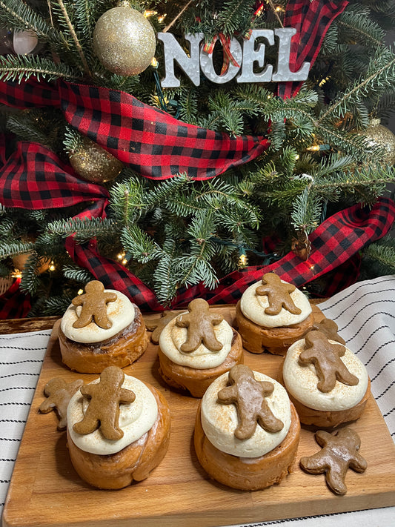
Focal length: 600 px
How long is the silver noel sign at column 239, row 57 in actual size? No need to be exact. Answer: 6 inches
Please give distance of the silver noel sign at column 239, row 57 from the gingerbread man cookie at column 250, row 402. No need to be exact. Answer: 14 inches
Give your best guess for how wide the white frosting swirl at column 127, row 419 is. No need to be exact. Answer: 3 inches
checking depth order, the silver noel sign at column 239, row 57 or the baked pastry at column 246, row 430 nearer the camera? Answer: the baked pastry
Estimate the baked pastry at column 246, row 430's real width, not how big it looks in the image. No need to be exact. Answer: 4 inches
